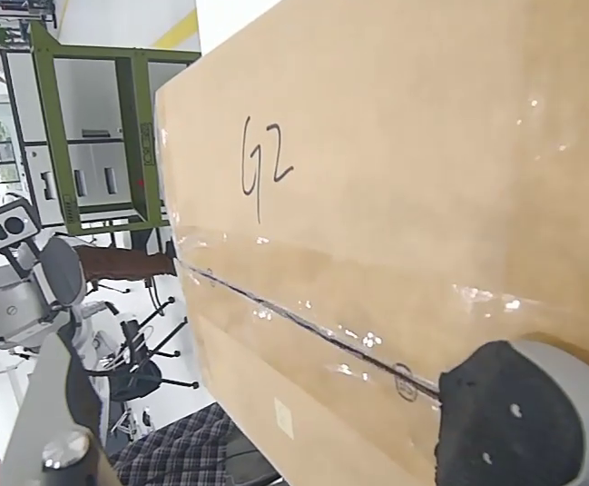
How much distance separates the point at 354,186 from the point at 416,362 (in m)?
0.057

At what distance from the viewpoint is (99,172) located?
6.267ft

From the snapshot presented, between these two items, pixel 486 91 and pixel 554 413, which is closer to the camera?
pixel 554 413

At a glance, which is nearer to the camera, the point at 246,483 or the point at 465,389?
the point at 465,389

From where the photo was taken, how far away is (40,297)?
392mm

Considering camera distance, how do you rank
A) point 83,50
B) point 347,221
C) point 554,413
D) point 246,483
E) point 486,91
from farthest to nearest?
point 83,50 → point 246,483 → point 347,221 → point 486,91 → point 554,413

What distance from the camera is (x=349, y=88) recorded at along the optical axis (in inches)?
5.28

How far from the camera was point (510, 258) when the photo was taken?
0.092 metres

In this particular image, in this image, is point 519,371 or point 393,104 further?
point 393,104

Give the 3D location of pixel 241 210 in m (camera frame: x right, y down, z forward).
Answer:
(-0.027, -0.015, 0.211)

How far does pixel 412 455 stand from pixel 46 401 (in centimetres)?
10.9

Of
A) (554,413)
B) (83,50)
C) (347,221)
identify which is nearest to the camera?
(554,413)

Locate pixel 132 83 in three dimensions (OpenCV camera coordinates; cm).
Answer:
(-56.2, -54.0, 157.3)

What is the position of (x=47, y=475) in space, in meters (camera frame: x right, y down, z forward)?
(-0.048, 0.045, 0.077)

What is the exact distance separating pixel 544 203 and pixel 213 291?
21.4 cm

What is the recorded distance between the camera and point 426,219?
11.3 cm

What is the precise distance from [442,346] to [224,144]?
14.7 cm

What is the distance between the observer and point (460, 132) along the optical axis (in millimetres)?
101

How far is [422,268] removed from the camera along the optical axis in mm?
116

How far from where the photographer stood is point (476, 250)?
3.93 inches

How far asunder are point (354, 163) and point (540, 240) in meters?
0.064

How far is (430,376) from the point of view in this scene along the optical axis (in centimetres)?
12.1
